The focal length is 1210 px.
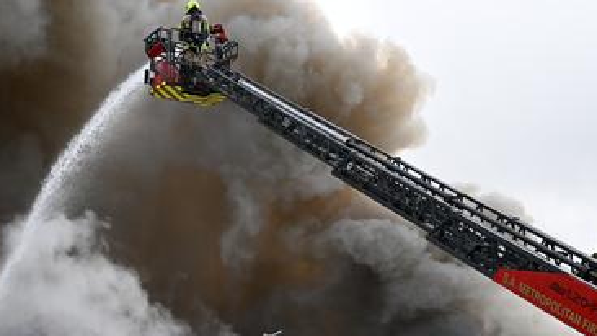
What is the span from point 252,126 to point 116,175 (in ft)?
21.6

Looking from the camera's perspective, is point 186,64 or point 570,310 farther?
point 186,64

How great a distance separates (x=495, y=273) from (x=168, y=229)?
129 feet

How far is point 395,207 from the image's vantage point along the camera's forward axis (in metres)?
20.9

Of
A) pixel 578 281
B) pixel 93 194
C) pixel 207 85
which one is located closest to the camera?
pixel 578 281

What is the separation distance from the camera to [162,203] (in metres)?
56.8

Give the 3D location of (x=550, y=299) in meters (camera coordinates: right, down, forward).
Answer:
(3.55, 1.85, 17.33)

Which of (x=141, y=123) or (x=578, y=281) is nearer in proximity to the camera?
(x=578, y=281)

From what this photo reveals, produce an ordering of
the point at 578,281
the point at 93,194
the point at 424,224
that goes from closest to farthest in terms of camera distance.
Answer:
the point at 578,281
the point at 424,224
the point at 93,194

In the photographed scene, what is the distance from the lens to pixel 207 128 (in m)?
55.4

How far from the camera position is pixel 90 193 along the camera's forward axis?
179 feet

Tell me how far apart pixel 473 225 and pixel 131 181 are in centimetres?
3739

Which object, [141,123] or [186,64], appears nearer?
[186,64]

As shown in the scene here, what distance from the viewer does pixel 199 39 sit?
25.3 metres

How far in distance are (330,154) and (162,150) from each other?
1321 inches

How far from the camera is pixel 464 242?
19.4m

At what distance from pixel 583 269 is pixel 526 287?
2.84 feet

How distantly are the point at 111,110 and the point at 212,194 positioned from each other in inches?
512

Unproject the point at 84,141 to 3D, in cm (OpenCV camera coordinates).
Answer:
(-863, -108, 4810)

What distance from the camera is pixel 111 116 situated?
162 ft

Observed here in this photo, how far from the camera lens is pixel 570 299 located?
16888 millimetres

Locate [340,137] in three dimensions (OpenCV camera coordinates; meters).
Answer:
(0.76, -0.55, 22.17)

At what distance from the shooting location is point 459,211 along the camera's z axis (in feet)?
64.7
